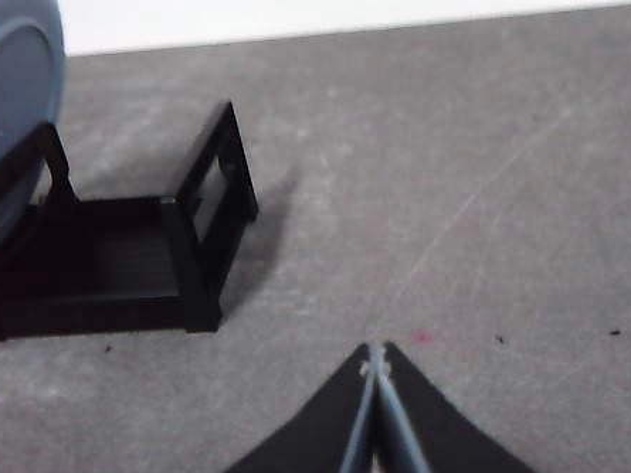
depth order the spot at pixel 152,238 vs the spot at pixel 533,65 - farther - The spot at pixel 533,65.
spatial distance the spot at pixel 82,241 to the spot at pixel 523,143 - 307 mm.
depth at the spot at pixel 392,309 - 327 mm.
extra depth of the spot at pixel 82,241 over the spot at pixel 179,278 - 103 mm.
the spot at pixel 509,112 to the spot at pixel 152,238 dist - 290 mm.
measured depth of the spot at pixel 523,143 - 453 mm.
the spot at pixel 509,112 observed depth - 501 mm.
